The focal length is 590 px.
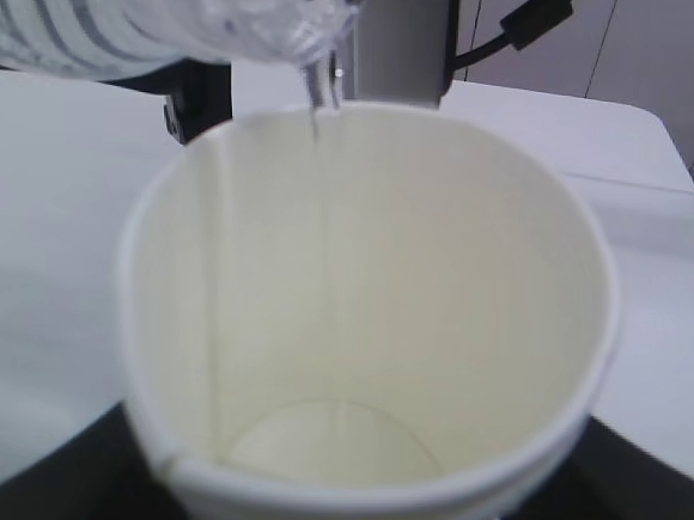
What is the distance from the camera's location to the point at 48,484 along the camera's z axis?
74 millimetres

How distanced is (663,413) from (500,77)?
4.748 feet

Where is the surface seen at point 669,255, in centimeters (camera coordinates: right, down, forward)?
(16.8, -0.3, 31.4)

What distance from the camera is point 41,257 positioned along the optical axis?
0.910ft

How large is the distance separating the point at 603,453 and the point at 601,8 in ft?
5.018

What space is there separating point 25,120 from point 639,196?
0.395m

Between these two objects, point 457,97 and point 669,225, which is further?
point 457,97

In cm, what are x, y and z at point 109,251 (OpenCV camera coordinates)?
(-11.5, -0.4, 28.4)

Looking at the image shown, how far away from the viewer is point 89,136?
376 mm

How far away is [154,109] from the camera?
417 mm

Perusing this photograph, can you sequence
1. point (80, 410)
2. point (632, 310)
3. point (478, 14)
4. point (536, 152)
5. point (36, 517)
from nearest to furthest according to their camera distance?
point (36, 517) < point (80, 410) < point (632, 310) < point (536, 152) < point (478, 14)

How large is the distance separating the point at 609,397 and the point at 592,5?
4.567ft

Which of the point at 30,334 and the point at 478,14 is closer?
the point at 30,334

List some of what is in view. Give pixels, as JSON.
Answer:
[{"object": "cup", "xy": [369, 330]}]

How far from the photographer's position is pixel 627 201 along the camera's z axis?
0.356 metres

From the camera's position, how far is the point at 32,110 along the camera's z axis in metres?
0.400

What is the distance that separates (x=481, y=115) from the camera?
17.57 inches

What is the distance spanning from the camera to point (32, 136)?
0.371 meters
